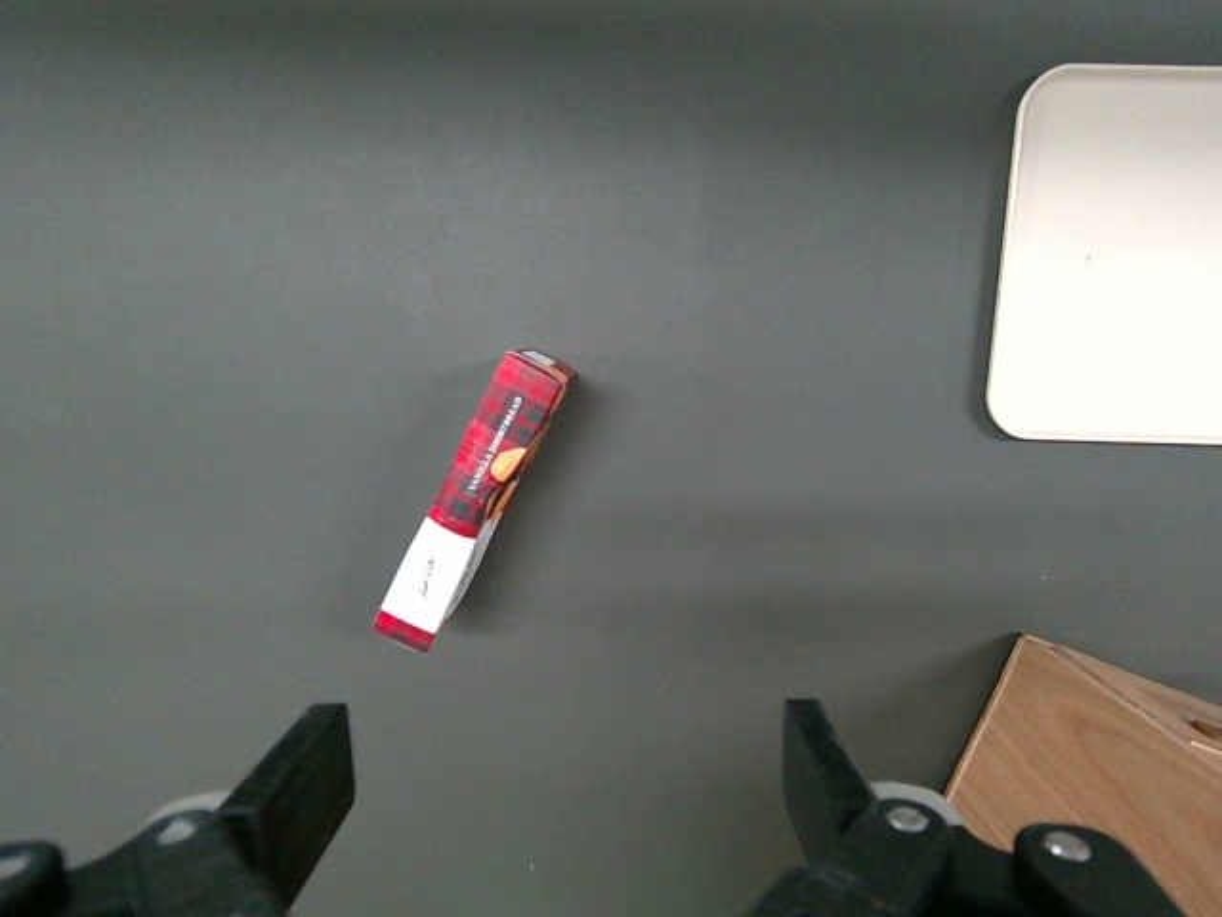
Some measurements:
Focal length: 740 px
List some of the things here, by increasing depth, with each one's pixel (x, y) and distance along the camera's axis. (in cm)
- red and white box: [526, 390], 46.4 cm
- wooden block: [1064, 734], 49.3 cm
- white tray: [1108, 325], 54.7 cm

